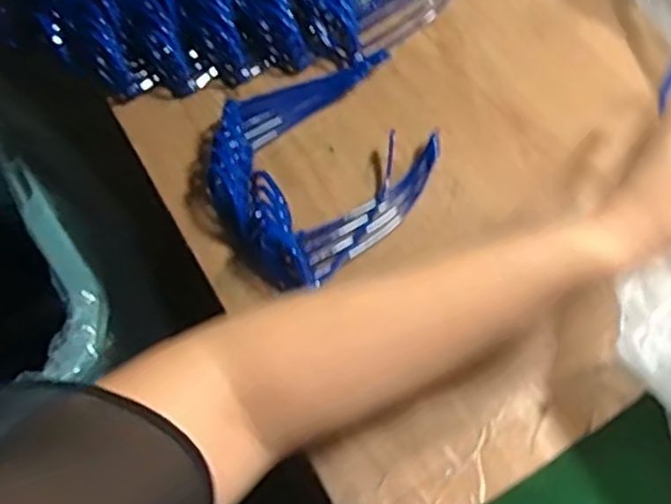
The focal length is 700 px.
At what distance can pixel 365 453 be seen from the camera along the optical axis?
1.380 ft

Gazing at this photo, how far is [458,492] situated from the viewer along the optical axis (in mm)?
400

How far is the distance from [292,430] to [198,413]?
0.045 meters

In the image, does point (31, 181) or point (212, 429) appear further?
point (31, 181)

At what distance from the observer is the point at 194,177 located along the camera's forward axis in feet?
1.692

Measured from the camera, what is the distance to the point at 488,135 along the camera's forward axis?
50.2cm

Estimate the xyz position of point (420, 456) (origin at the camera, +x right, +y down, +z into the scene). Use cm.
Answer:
(5.0, 12.0, 41.2)

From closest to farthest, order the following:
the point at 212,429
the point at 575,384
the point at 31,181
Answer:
the point at 212,429 < the point at 575,384 < the point at 31,181

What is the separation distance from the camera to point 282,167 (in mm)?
504

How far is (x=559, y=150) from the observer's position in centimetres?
49.0

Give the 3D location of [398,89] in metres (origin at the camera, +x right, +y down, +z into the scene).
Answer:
(0.047, -0.121, 0.515)

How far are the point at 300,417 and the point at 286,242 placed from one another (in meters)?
0.147

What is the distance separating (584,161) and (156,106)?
0.321 metres

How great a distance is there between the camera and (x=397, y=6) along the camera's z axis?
1.793 feet

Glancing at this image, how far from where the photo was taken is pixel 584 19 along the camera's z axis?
0.533 m

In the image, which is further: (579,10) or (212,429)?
(579,10)

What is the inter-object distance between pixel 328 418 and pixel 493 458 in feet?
0.402

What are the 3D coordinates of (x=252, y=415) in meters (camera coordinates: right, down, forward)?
(-0.037, 0.074, 0.327)

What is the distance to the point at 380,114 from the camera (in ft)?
1.676

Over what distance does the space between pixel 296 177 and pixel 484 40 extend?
7.38 inches

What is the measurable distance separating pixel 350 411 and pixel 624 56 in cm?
35.7

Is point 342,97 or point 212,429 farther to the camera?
point 342,97

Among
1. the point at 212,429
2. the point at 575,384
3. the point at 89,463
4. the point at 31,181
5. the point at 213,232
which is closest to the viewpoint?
the point at 89,463
